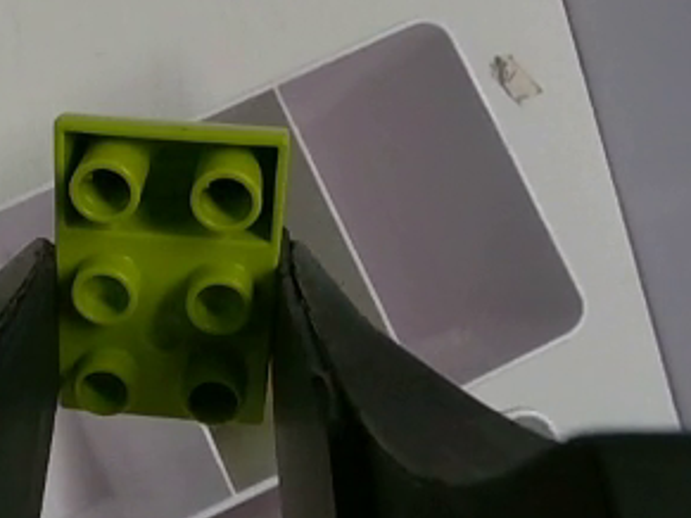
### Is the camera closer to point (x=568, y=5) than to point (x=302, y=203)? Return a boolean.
False

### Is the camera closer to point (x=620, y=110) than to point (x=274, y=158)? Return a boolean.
False

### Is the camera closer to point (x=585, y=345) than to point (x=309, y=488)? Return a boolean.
False

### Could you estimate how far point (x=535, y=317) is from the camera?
About 27.3 centimetres

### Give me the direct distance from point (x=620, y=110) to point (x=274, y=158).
About 38.8 centimetres

